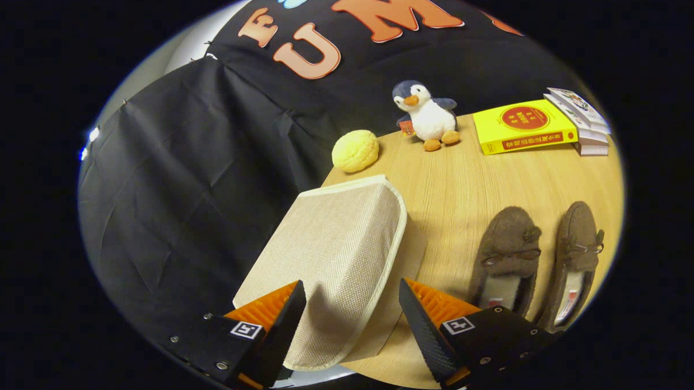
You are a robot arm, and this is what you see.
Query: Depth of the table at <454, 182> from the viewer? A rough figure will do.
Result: It's 36 centimeters away.
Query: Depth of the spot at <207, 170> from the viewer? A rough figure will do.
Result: It's 70 centimeters away.
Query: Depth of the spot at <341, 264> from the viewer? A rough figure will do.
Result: It's 15 centimeters away.
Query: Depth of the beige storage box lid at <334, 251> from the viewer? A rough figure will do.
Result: It's 17 centimeters away.
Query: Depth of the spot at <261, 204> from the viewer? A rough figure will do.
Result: It's 90 centimeters away.
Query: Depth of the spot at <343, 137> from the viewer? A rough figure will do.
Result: It's 60 centimeters away.
